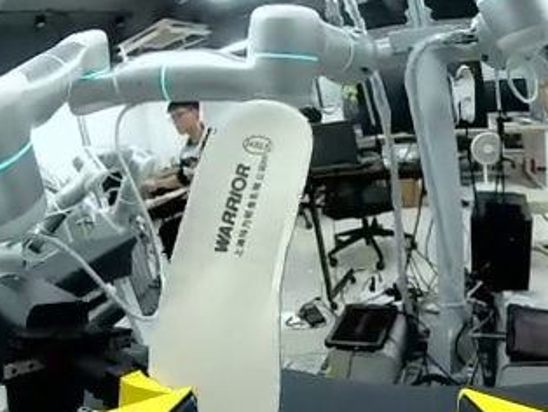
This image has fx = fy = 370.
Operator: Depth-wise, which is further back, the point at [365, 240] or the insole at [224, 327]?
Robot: point at [365, 240]
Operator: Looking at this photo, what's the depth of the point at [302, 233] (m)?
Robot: 3.49
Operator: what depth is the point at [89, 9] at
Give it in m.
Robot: 3.90
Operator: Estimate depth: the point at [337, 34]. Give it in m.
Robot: 0.72
